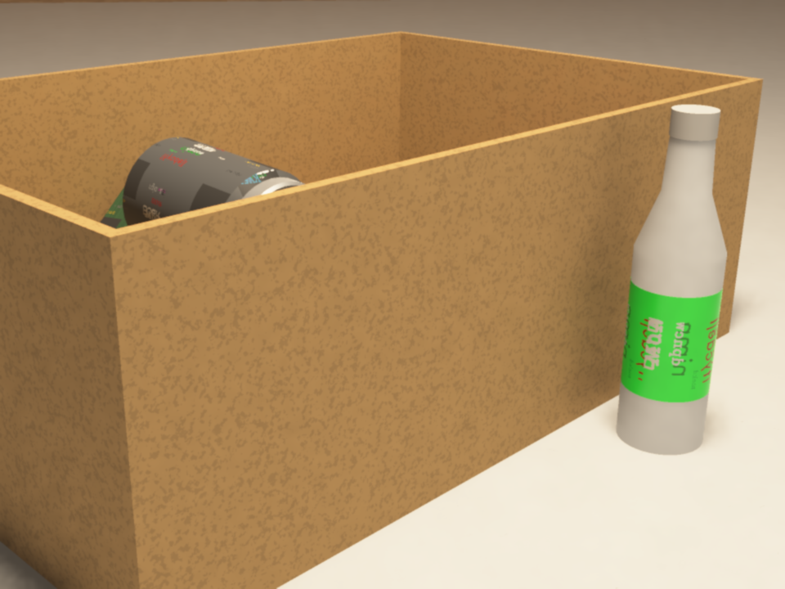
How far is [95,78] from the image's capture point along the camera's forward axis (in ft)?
2.834

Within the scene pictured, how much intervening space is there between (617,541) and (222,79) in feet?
1.797

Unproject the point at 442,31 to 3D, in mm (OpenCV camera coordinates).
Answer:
(136, -711, 2895)

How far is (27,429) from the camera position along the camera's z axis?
1.831ft

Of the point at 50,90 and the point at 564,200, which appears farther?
the point at 50,90

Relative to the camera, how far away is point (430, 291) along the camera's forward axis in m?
0.617

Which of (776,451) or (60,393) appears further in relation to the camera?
(776,451)

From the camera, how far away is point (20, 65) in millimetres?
2257

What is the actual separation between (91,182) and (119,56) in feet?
5.285

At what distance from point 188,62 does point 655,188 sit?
1.361 ft

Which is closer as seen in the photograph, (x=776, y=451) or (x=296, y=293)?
(x=296, y=293)

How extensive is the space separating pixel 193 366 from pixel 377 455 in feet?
0.515

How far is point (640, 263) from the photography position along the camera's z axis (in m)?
0.701

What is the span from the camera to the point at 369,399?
602 mm

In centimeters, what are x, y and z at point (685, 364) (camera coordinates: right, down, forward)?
(19.3, 4.6, 70.6)

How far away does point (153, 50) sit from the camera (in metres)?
2.495

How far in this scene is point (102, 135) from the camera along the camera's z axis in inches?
34.73
